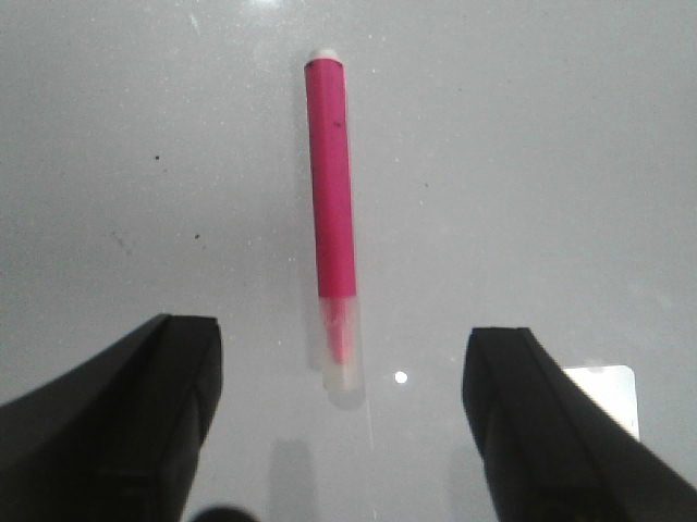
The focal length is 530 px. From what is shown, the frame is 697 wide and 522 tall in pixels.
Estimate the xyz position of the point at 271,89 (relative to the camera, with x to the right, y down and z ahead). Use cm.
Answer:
(-3.4, -6.4, 23.2)

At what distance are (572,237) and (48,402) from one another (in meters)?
0.207

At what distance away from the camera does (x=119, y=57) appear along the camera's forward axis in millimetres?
232

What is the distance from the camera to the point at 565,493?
7.0 cm

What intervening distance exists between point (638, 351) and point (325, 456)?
13.9 centimetres

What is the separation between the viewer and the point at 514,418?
0.272 ft

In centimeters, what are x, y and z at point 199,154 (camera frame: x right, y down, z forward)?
(-6.4, -3.5, 22.9)

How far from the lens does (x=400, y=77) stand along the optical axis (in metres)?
0.233

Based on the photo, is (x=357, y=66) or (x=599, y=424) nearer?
(x=599, y=424)

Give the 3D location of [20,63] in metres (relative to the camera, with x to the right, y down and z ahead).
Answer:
(-0.141, -0.074, 0.231)

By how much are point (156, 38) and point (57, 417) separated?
0.198 metres

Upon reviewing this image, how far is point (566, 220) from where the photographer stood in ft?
0.754

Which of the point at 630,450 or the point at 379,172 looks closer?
the point at 630,450

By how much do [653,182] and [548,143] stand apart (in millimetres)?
48

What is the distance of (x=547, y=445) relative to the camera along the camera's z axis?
77 millimetres

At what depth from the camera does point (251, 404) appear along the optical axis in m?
0.223

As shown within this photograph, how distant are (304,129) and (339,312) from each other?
80 mm

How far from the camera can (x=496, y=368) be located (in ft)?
0.314

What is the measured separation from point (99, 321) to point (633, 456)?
0.680 ft

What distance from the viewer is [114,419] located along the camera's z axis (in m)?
0.081

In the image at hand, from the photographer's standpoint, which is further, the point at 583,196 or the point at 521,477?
the point at 583,196
